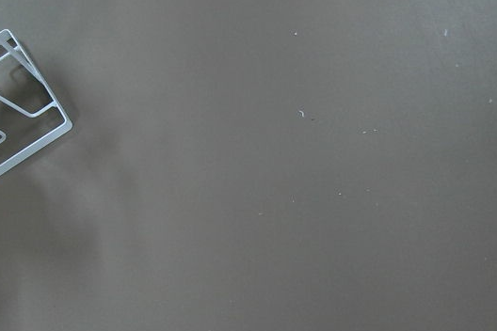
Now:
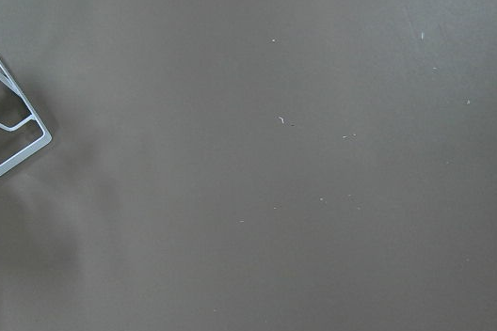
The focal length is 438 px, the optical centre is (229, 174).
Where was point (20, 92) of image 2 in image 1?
[42, 79]
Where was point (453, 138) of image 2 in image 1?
[474, 137]
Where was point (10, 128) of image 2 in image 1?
[32, 114]
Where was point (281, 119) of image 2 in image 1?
[302, 113]
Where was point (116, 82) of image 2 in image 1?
[137, 71]
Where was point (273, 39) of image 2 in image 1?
[295, 33]
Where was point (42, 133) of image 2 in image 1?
[63, 121]
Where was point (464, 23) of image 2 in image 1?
[488, 21]
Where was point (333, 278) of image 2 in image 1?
[350, 273]
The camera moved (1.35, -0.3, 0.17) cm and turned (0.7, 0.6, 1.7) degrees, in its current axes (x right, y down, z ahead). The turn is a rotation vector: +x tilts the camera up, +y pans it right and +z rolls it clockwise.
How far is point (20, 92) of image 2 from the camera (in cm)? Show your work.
Same point in image 1: (42, 79)
Lens distortion: small
With the camera's turn undone = (42, 79) rotated by (-0.7, -0.6, -1.7) degrees = (34, 90)
Parallax in x = 34 - 20 = 14 px
Pixels from centre = 34 - 229 = -195 px
Depth = (focal length · move right - pixels from centre · move ahead) / parallax = (438 · 1.35 - (-195) · 0.17) / 14 = (591.3 - (-33.15)) / 14 = 624.45 / 14 = 44.6 cm
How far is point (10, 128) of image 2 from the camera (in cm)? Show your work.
Same point in image 1: (32, 114)
Lens distortion: small
With the camera's turn undone = (32, 114) rotated by (-0.7, -0.6, -1.7) degrees = (25, 125)
Parallax in x = 25 - 10 = 15 px
Pixels from centre = 25 - 229 = -204 px
Depth = (focal length · move right - pixels from centre · move ahead) / parallax = (438 · 1.35 - (-204) · 0.17) / 15 = (591.3 - (-34.68)) / 15 = 625.98 / 15 = 41.7 cm
